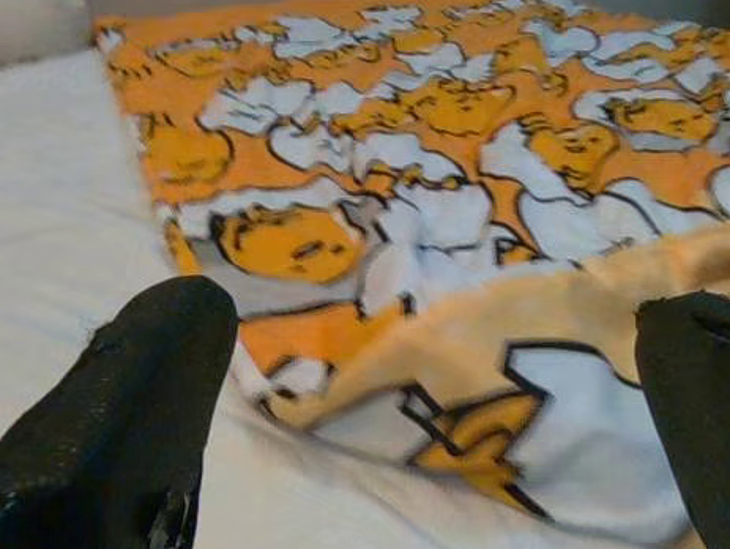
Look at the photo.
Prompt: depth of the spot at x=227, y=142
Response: 66.7 centimetres.

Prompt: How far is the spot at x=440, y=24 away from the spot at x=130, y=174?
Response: 60.7 centimetres.

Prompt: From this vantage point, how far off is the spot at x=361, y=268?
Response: 46.6 centimetres.

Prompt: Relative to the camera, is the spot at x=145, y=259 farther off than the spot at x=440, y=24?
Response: Nope.

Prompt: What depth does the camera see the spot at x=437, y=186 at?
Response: 57.3 centimetres.

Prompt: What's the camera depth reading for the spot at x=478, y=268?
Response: 46.1 centimetres.

